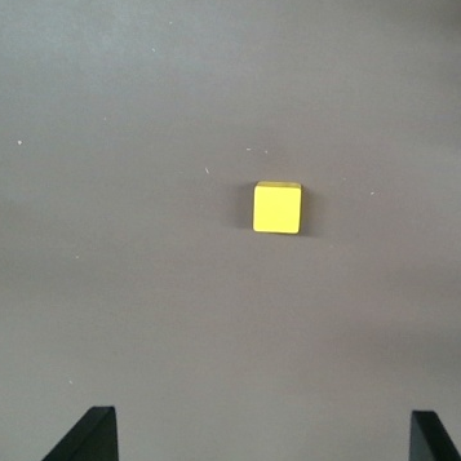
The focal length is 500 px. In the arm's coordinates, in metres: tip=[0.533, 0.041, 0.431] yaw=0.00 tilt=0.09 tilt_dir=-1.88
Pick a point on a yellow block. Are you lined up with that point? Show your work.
Yellow block: pixel (276, 209)
Spot straight below the gripper: (297, 225)
Offset right in the picture ≈ -0.021 m
Offset up in the picture ≈ 0.017 m
Picture right, in the arm's axes = (cos(yaw), sin(yaw)) = (cos(0.00), sin(0.00)) = (1.000, 0.000)
Picture up, in the arm's axes = (-sin(yaw), cos(yaw)) = (0.000, 1.000)
Move = offset right · picture right + offset up · picture up = -0.021 · (1.000, 0.000) + 0.017 · (0.000, 1.000) = (-0.021, 0.017) m
Goal = tip + move = (0.533, 0.041) + (-0.021, 0.017) = (0.512, 0.058) m
Distance to move = √((-0.021)² + 0.017²) = 0.027 m
Lined up (within 0.02 m)? 0.027 ≥ 0.02, so no
